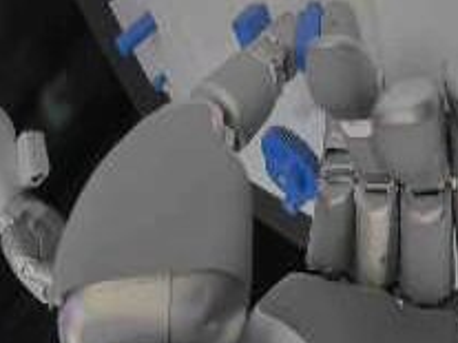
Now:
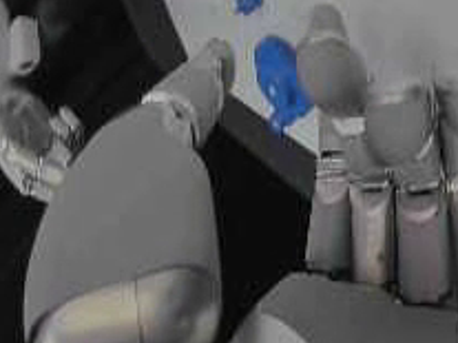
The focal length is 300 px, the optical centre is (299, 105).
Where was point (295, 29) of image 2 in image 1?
[300, 122]
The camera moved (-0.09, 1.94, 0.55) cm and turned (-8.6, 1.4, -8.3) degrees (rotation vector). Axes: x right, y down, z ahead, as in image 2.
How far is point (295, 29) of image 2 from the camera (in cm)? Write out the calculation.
In image 1: (300, 122)
Lens distortion: too large to triangulate
Depth by eye ≈ 20.6 cm
